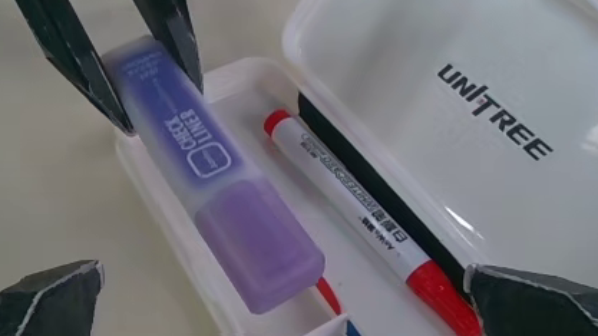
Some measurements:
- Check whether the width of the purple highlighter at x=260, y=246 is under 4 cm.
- Yes.
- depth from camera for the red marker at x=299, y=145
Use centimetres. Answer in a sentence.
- In camera coordinates, the red marker at x=299, y=145 has a depth of 24.9 cm.
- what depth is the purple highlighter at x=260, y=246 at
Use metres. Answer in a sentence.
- The purple highlighter at x=260, y=246 has a depth from the camera of 0.161 m.
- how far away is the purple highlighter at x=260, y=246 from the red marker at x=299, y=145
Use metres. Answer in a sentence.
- The segment joining the red marker at x=299, y=145 and the purple highlighter at x=260, y=246 has a length of 0.098 m.
